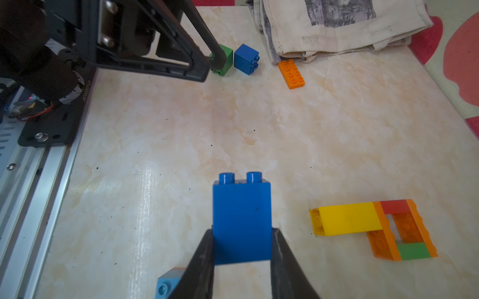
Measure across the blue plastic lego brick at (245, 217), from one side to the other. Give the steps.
True size ≈ 3.2 cm
Edge pixels: (213, 219), (271, 217)
Size in the image = √((271 - 213)² + (219 - 217)²) = 58 px
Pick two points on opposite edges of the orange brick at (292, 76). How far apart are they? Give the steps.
True size ≈ 6.4 cm
Edge pixels: (284, 60), (298, 87)
Size in the image = √((298 - 284)² + (87 - 60)²) = 30 px
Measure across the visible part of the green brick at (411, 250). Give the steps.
True size ≈ 3.7 cm
Edge pixels: (399, 252), (427, 249)
Size in the image = √((427 - 399)² + (252 - 249)²) = 28 px
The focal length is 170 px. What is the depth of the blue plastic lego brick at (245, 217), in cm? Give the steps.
Depth = focal length × true size / size in the image = 170 × 3.2 / 58 = 9.4 cm
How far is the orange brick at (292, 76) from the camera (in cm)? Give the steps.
Depth = focal length × true size / size in the image = 170 × 6.4 / 30 = 36.3 cm
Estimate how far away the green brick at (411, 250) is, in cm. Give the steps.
Depth = focal length × true size / size in the image = 170 × 3.7 / 28 = 22.5 cm
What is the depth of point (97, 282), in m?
0.199
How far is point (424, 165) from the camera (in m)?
0.293
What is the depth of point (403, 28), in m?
0.367
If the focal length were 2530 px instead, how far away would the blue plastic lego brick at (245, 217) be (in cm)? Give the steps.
Depth = focal length × true size / size in the image = 2530 × 3.2 / 58 = 139.6 cm
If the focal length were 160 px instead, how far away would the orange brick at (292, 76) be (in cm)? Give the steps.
Depth = focal length × true size / size in the image = 160 × 6.4 / 30 = 34.1 cm
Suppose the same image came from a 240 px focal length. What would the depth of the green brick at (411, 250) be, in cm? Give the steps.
Depth = focal length × true size / size in the image = 240 × 3.7 / 28 = 31.7 cm
